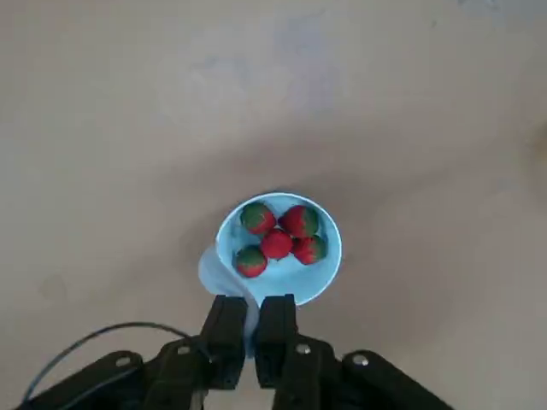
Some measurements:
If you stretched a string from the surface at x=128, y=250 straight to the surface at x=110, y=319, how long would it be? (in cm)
roughly 8.9 centimetres
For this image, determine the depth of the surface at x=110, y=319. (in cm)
Its depth is about 37.3 centimetres.
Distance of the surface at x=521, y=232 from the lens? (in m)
It's 0.374 metres away.
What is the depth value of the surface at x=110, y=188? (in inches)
Maybe 13.1 inches.
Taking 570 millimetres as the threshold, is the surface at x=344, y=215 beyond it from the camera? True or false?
False
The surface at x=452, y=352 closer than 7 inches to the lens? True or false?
False
